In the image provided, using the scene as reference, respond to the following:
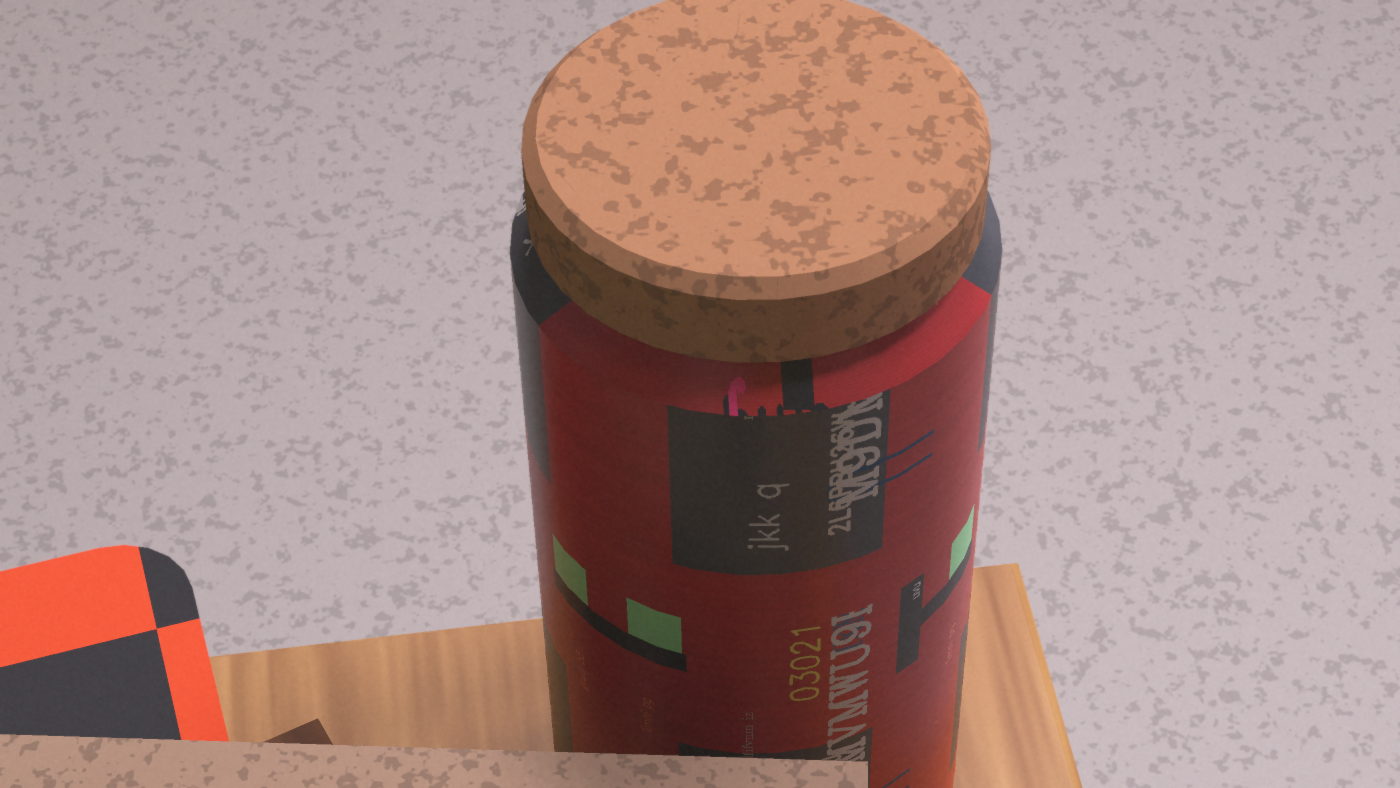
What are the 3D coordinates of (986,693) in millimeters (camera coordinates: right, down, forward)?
(50, 52, 470)

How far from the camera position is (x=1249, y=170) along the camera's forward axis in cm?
167.4

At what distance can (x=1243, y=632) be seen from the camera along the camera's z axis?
1424 mm

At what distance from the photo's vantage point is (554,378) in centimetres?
35.8

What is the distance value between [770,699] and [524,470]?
1130 mm

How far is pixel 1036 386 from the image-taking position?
1.549 m

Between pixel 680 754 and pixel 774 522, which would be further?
pixel 680 754

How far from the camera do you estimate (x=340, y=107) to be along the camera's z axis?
1728mm

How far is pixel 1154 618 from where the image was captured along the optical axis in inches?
56.35

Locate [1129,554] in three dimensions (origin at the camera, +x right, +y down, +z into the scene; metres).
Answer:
(0.232, 0.087, 1.462)

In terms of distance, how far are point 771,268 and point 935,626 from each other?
0.082m

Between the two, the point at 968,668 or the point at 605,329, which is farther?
the point at 968,668

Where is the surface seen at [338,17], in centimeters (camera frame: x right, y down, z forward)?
(-24.0, -24.9, 179.2)

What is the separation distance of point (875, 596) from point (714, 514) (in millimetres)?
31

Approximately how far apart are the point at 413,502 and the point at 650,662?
1120 mm

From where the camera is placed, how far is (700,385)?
34.4 centimetres

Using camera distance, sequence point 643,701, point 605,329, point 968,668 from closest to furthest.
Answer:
point 605,329, point 643,701, point 968,668

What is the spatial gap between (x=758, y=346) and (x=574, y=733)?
103 mm

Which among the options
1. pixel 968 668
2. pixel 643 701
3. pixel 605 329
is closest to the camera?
pixel 605 329

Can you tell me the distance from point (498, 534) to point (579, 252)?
1147 mm

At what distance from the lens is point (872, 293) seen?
336 mm

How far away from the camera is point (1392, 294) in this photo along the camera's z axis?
159.7 centimetres

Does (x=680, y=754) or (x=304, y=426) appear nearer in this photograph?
(x=680, y=754)
